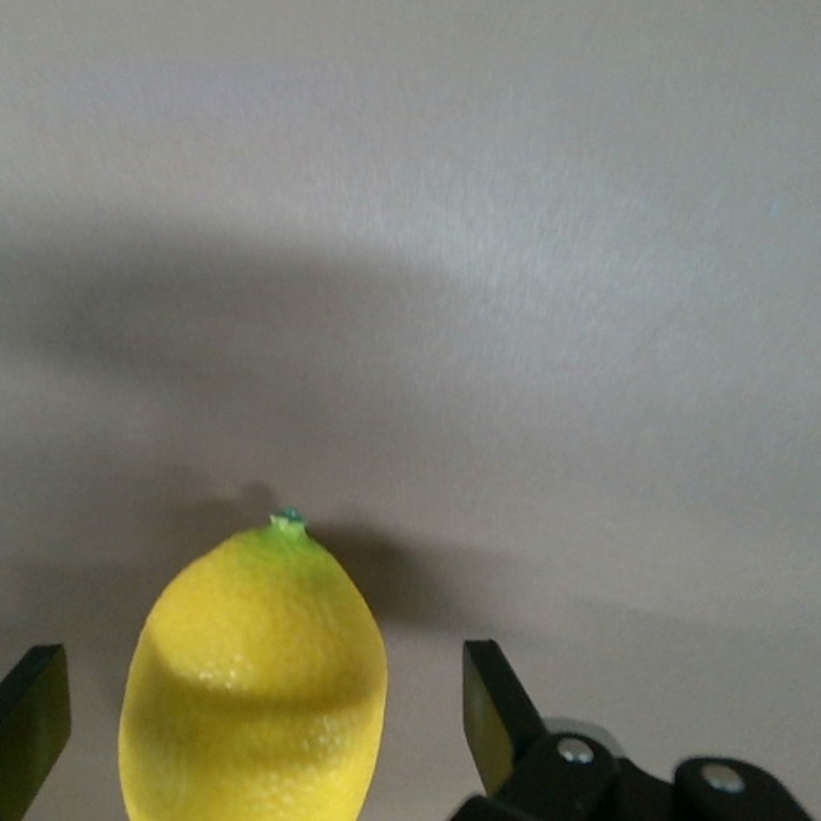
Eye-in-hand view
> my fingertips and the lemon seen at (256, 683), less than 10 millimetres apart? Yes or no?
no
